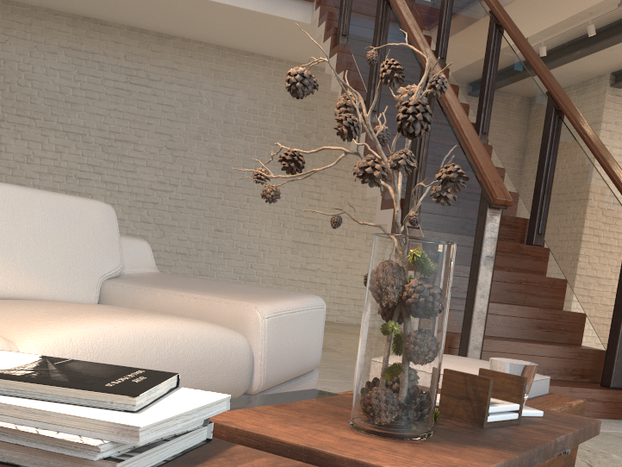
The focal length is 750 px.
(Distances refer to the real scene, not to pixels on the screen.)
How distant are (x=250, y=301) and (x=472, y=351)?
171 centimetres

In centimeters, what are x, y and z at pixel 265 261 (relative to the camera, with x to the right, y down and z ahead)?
(-53, 33, 897)

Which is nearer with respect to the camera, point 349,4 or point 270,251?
point 349,4

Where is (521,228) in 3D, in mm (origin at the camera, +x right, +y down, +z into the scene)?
(1415, -37, 5096)

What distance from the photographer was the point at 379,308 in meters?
1.01

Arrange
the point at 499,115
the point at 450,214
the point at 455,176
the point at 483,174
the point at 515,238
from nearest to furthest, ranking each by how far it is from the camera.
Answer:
the point at 455,176 < the point at 483,174 < the point at 450,214 < the point at 515,238 < the point at 499,115

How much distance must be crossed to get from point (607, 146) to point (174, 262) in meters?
4.94

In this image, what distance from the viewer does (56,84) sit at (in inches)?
332

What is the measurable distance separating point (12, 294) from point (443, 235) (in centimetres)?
250

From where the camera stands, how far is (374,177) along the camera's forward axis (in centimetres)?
108

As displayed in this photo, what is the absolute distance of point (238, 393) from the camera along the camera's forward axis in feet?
7.22

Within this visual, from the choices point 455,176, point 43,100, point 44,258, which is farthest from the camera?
point 43,100

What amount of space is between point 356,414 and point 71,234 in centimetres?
181

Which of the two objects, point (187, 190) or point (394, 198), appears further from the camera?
point (187, 190)

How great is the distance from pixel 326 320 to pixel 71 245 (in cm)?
671

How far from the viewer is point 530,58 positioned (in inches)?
210

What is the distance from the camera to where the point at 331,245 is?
9176mm

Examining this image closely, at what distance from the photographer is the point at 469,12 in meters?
6.52

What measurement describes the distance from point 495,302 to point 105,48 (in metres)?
5.78

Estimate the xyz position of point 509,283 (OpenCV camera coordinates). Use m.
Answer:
(1.20, 0.29, 4.51)

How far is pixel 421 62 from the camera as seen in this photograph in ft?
15.7

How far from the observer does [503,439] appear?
108cm

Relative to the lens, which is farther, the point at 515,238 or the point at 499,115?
the point at 499,115
